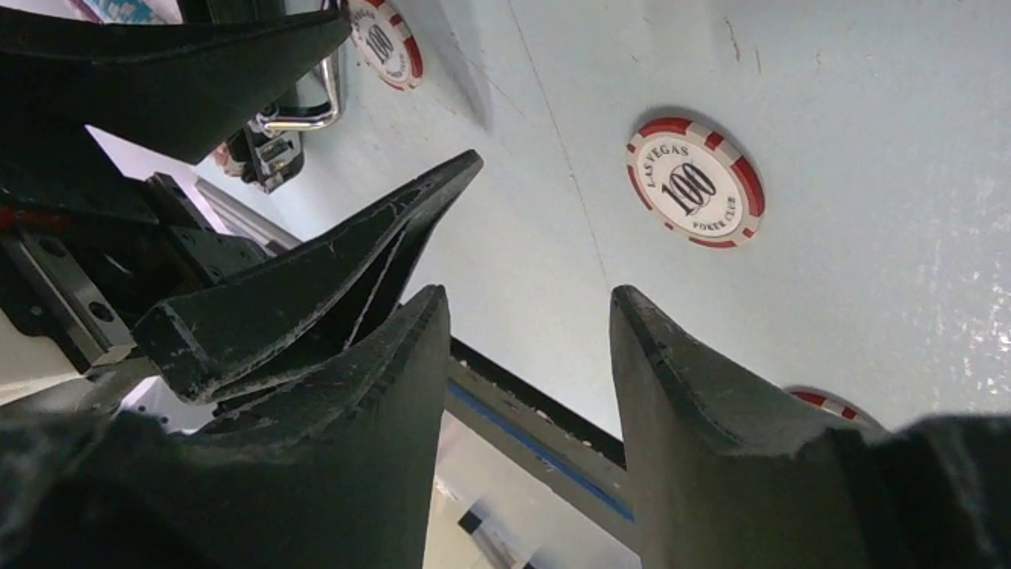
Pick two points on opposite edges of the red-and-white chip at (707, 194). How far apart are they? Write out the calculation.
Physical span ~ 4.0 cm
Edge pixels: (640, 127), (750, 237)
Apparent span = sqrt((750 - 640)**2 + (237 - 127)**2) = 156 px
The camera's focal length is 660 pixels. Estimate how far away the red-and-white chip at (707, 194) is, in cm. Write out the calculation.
Depth = focal length * physical span / apparent span = 660 * 4.0 / 156 = 16.9 cm
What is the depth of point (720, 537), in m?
0.062
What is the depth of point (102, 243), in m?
0.173
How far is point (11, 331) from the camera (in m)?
0.138
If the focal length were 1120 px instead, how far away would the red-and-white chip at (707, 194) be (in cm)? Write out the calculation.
Depth = focal length * physical span / apparent span = 1120 * 4.0 / 156 = 28.7 cm
